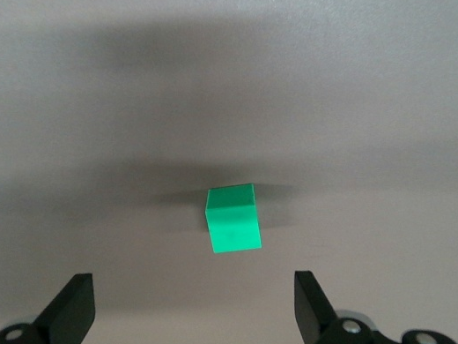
Align with the green cube at (231, 214): left or right? Use a full sentence. Answer: From the hand's current position, the green cube at (231, 214) is to the right.
Along the line the hand is pointing, how far ahead of the fingertips does the green cube at (231, 214) lie? Use a full sentence. Answer: To be level with the green cube at (231, 214), the gripper must still advance 7.7 centimeters.
Give the vertical distance between the gripper's pointing direction and the green cube at (231, 214) in the hand-mounted camera view. Use a full sentence. Answer: The up/down move of the end effector in its own frame that lines it up with the green cube at (231, 214) is 0.8 centimeters up.
